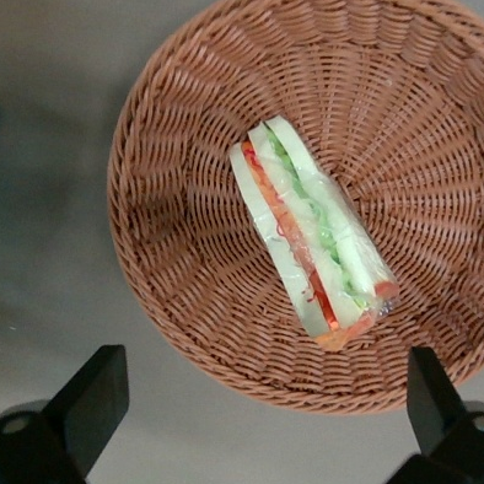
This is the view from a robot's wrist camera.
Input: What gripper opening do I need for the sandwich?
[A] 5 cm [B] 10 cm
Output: [A]
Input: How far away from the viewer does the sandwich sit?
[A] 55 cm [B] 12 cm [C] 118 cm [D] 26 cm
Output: [D]
